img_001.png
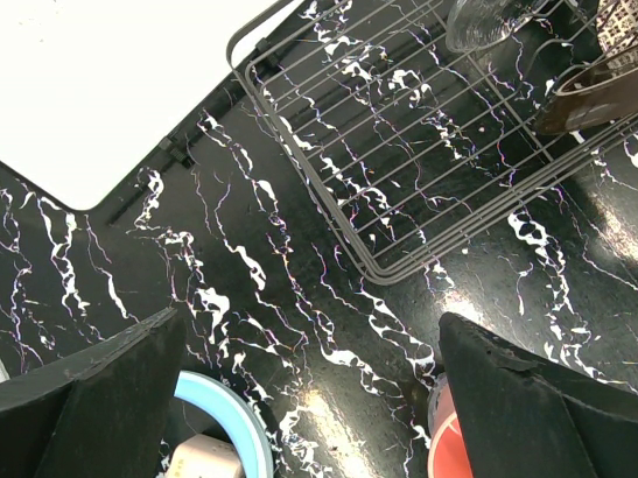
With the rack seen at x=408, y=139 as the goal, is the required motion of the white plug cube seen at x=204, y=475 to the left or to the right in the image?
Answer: right
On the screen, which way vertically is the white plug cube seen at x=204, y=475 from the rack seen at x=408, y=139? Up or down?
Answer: down
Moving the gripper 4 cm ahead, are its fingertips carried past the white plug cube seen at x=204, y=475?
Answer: yes
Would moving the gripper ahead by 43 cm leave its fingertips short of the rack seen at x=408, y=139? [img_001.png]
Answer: no
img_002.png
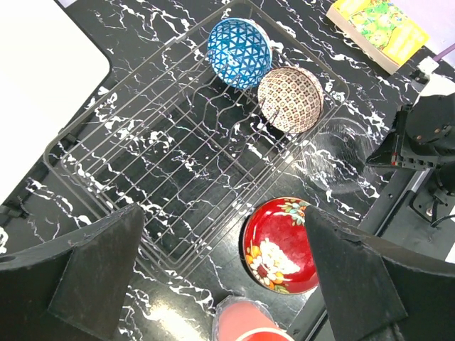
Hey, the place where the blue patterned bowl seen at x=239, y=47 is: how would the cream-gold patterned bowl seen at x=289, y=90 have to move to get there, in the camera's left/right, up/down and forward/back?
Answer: left: 8.0 cm, up: 7.3 cm and forward: 0.9 cm
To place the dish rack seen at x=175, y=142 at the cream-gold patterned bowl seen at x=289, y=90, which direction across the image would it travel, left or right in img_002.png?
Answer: right
